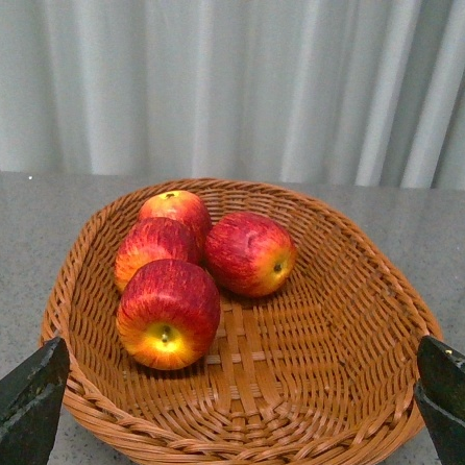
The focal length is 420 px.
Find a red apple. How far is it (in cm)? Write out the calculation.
Position in the image: (153, 239)
Opposite edges: (115, 262), (192, 233)
Size in pixels = sqrt((192 - 115)^2 + (262 - 233)^2) = 82 px
True size ≈ 6.4 cm
Distance = focal length * true size / size in pixels = 420 * 6.4 / 82 = 32.8 cm
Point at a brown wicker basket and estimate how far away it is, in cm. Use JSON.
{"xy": [297, 400], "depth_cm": 26.1}
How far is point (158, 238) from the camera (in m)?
0.311
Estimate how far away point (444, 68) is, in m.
0.573
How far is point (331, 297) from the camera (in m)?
0.341
